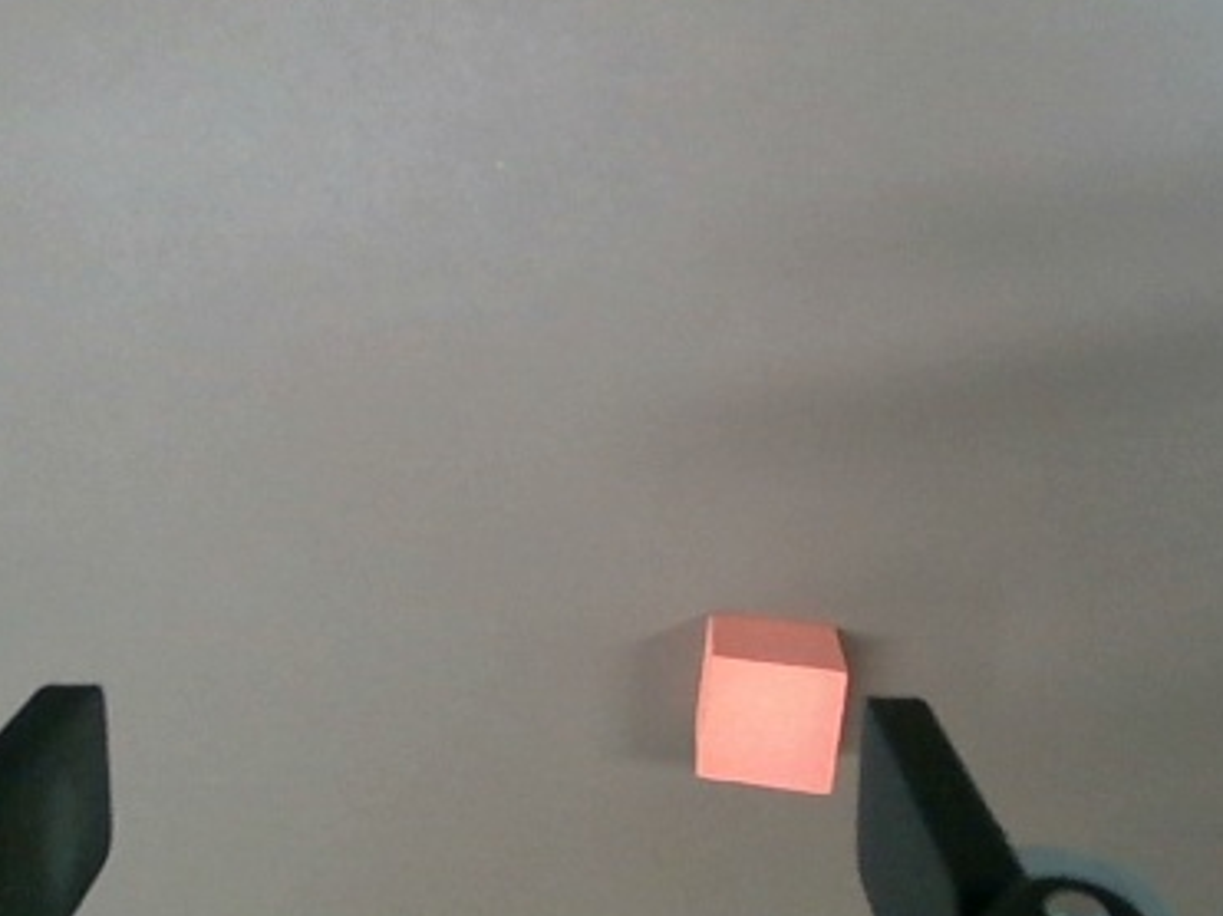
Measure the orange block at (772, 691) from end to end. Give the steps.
True size ~ 7.8 cm
Opposite edges: (762, 787), (781, 620)
Size in the image = sqrt((781 - 762)**2 + (787 - 620)**2) = 168 px
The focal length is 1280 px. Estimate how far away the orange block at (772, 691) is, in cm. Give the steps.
Distance = focal length * true size / size in the image = 1280 * 7.8 / 168 = 59.4 cm
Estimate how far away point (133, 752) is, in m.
0.680
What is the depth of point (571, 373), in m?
0.637
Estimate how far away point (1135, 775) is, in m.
0.630
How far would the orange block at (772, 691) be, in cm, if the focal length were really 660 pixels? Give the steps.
Distance = focal length * true size / size in the image = 660 * 7.8 / 168 = 30.6 cm
